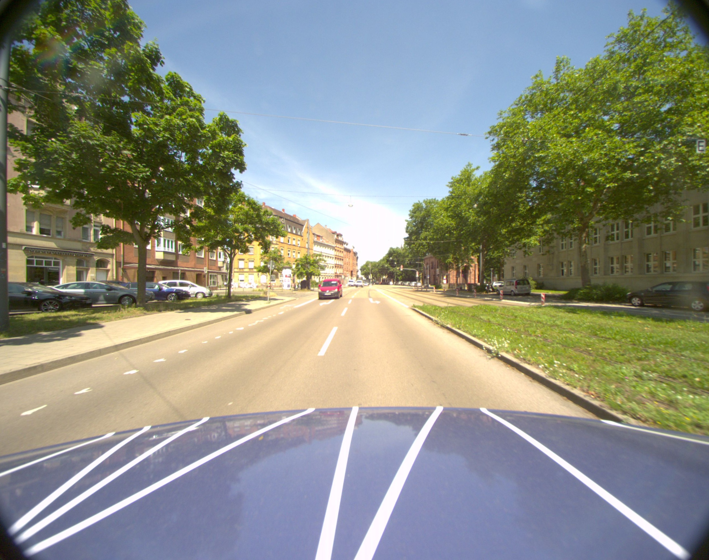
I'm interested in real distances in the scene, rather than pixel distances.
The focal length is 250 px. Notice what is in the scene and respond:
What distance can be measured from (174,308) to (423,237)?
46.2 meters

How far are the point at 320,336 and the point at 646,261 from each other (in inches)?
1293

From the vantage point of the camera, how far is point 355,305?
54.7 feet

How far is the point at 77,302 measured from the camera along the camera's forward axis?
11207 millimetres

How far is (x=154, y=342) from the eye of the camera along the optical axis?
7079mm

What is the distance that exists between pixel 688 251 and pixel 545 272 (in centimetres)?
1548

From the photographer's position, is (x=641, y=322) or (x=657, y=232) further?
(x=657, y=232)

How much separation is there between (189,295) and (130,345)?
1302 cm

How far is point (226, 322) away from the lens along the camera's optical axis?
1034 centimetres

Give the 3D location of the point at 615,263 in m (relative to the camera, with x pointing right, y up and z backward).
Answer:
(27.41, 2.07, -26.28)

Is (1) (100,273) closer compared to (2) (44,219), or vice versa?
(2) (44,219)

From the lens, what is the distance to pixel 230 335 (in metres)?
8.12

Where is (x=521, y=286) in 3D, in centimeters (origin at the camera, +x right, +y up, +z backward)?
(1710, -42, -2566)

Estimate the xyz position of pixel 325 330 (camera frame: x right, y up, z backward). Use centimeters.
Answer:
(-105, -163, -850)

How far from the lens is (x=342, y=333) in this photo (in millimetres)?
7937

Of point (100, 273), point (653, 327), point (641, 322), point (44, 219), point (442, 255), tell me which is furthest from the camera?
point (442, 255)

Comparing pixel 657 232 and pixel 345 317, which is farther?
pixel 657 232

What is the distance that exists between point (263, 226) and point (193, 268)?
2715cm

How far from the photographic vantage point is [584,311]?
33.0 feet

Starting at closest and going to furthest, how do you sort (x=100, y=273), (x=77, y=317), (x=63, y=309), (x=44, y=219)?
(x=77, y=317) < (x=63, y=309) < (x=44, y=219) < (x=100, y=273)

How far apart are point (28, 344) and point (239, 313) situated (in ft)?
21.9

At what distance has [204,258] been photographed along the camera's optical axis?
40199 millimetres

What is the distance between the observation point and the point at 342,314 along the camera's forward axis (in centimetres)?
1238
